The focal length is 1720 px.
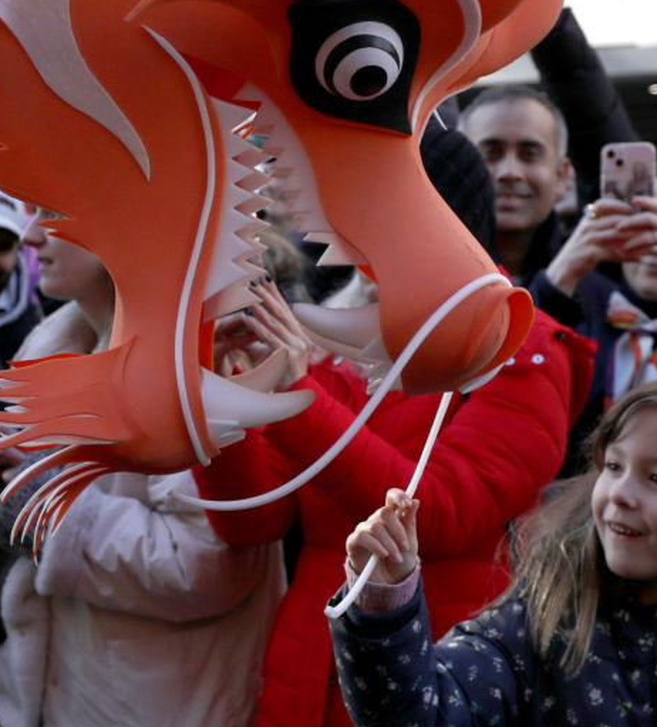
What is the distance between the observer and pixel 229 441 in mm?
1302

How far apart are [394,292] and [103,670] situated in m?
1.96

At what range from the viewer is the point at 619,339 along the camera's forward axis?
3374mm

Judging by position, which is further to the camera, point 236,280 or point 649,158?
point 649,158

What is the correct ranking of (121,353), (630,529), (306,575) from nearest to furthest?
(121,353) < (630,529) < (306,575)

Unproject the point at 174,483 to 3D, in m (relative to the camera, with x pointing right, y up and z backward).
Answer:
(-0.26, -0.20, -2.92)

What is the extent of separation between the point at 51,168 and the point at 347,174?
236 millimetres

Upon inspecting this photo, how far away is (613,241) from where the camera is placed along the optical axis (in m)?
2.95

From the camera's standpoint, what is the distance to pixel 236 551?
115 inches

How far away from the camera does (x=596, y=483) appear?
7.87 ft

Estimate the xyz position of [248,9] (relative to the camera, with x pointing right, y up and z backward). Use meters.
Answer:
(-0.06, 0.26, -1.25)

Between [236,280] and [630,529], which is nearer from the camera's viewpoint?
[236,280]

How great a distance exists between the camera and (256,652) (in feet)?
10.1

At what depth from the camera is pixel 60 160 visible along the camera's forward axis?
131 cm

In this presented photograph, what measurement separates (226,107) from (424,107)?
0.50 feet

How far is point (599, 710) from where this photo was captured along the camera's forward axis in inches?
89.0

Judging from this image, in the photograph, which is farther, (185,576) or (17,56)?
(185,576)

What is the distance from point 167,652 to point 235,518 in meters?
0.52

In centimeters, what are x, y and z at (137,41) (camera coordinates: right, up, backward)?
(-15, 24, -129)

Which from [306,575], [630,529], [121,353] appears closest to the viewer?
[121,353]

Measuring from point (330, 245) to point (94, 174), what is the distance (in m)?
0.20

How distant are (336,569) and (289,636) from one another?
14 centimetres

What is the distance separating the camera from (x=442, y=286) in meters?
1.24
